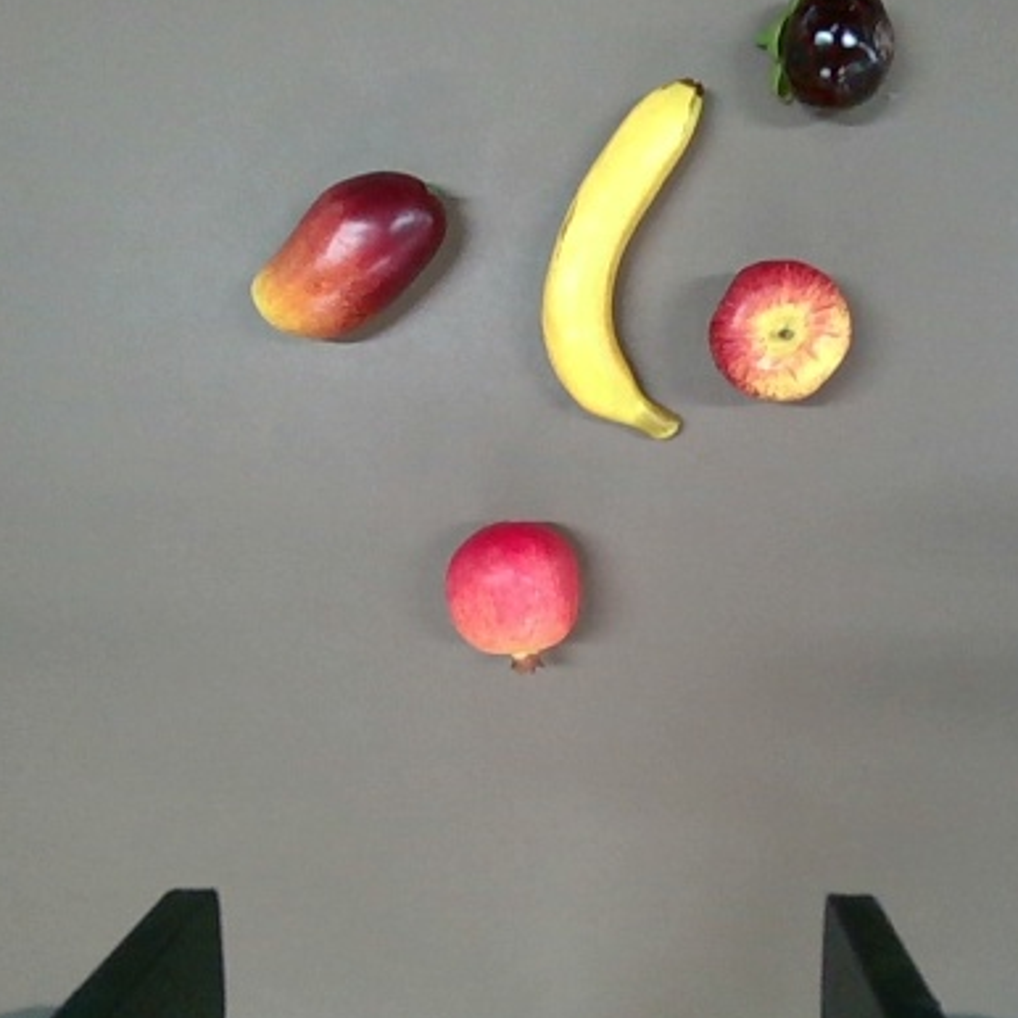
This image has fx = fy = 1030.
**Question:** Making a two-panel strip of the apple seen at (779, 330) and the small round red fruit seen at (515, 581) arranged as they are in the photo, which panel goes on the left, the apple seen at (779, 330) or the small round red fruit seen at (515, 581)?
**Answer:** The small round red fruit.

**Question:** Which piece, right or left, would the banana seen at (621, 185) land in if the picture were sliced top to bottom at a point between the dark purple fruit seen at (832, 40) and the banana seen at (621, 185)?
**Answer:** Left.

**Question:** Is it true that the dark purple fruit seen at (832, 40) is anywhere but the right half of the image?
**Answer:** No.

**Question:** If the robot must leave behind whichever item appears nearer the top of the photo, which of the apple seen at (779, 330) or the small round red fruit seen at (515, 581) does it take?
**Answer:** The small round red fruit.

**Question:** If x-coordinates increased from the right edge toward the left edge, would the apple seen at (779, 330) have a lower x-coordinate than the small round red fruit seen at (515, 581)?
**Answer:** Yes.

